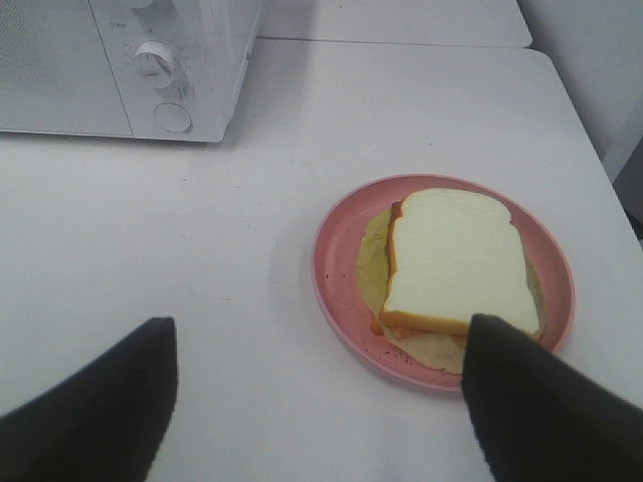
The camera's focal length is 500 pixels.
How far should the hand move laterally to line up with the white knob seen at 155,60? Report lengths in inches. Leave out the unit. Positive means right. -5.3
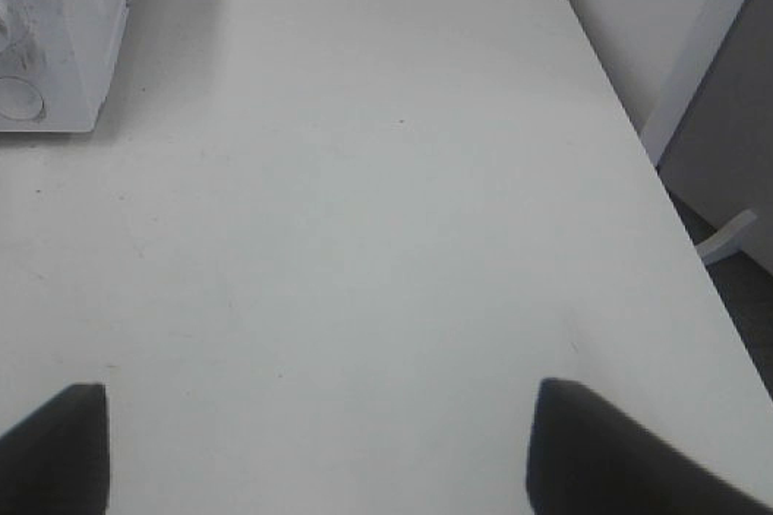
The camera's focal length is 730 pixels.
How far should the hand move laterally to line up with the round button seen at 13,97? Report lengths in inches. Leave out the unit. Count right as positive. -7.6
